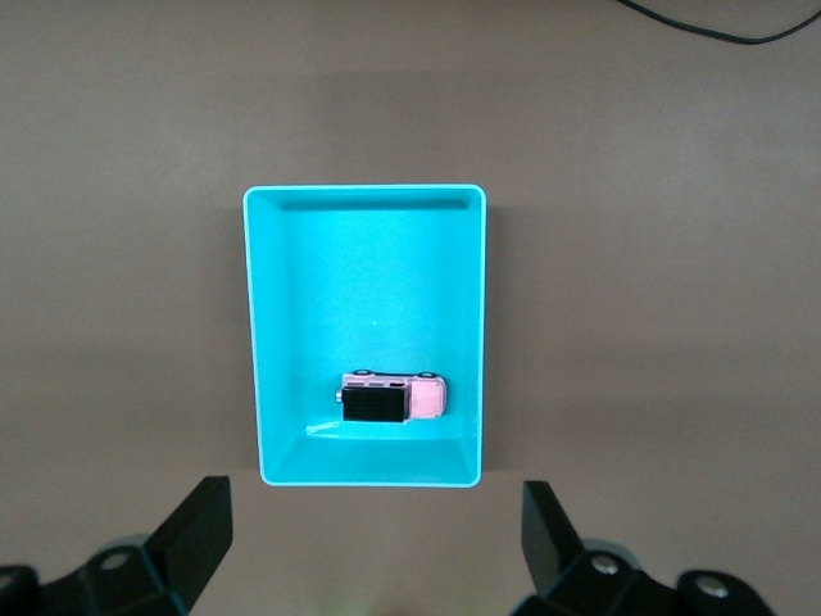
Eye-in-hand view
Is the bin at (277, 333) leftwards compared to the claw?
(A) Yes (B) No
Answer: A
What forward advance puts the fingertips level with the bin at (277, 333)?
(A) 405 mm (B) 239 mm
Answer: A
